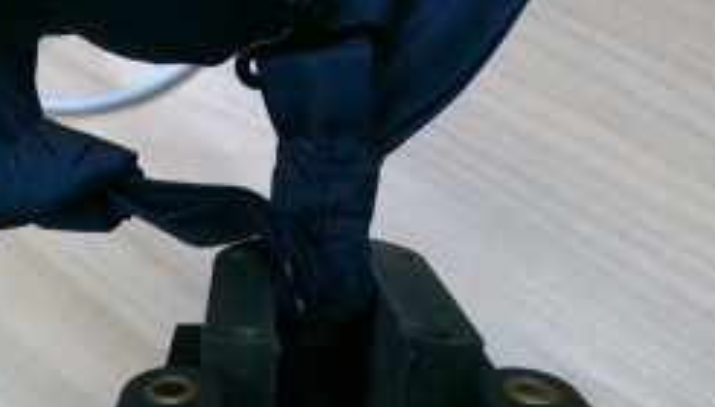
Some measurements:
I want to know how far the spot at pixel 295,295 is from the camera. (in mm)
89
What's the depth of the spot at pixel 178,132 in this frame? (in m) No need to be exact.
0.22
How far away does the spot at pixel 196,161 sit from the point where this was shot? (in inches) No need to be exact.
9
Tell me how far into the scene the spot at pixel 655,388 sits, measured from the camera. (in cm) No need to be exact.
20
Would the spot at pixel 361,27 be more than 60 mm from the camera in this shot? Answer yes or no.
yes
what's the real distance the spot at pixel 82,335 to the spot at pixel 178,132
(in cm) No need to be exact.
8
